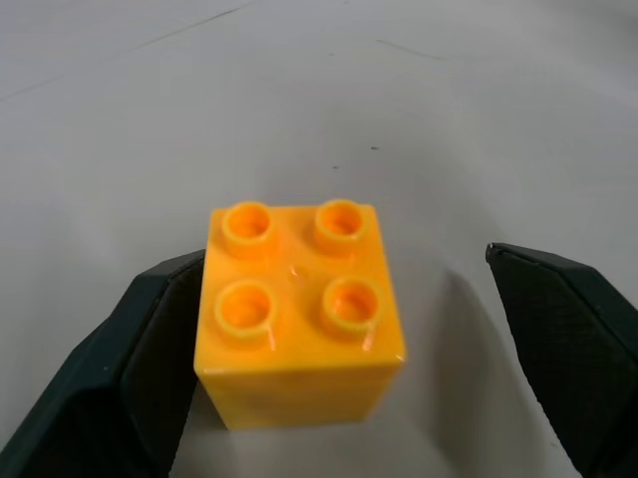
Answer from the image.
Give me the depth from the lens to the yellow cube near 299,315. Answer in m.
0.068 meters
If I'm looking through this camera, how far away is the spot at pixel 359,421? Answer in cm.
8.6 centimeters
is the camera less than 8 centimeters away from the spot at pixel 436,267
no
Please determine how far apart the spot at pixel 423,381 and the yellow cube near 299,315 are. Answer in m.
0.042 meters
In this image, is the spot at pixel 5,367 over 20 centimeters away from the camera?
no
